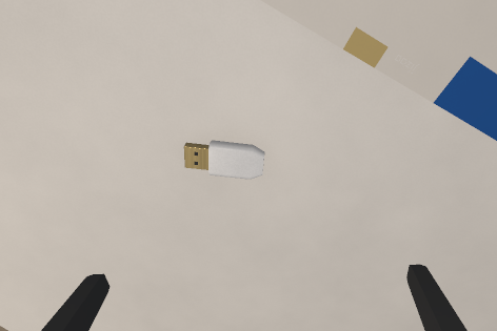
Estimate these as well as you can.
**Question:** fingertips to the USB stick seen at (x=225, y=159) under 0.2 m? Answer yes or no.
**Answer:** Yes

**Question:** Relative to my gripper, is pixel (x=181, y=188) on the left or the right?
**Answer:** Easy: left.

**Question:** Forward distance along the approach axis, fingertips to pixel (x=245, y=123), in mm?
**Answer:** Around 77 mm forward.

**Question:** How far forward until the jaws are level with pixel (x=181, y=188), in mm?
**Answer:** Pixel (x=181, y=188): 79 mm.

